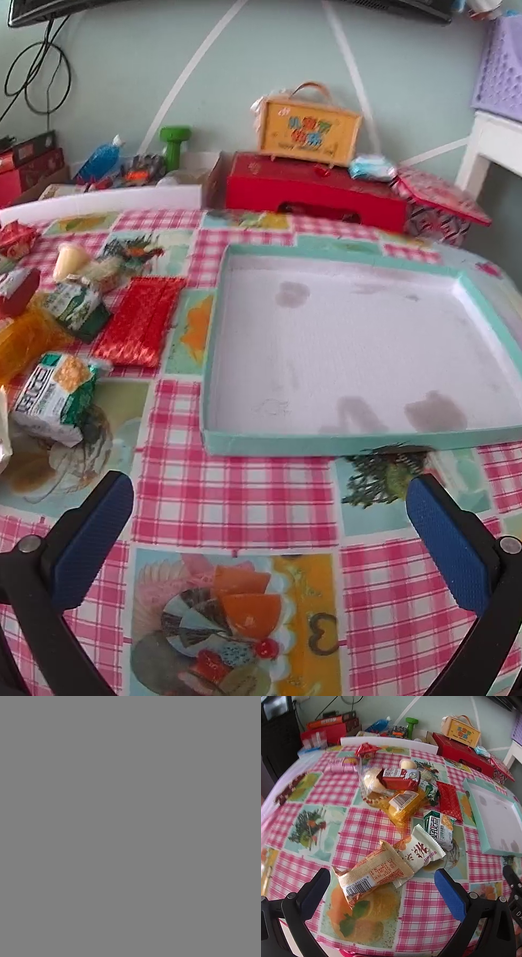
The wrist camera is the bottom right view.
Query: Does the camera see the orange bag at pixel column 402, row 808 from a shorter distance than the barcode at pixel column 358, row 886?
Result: no
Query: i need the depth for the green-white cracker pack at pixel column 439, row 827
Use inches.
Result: approx. 8.3in
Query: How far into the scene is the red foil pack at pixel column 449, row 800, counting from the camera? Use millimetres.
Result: approx. 273mm
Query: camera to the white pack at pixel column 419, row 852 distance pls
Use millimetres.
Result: approx. 176mm
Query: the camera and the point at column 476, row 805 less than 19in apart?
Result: yes
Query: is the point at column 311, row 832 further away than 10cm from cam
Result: yes
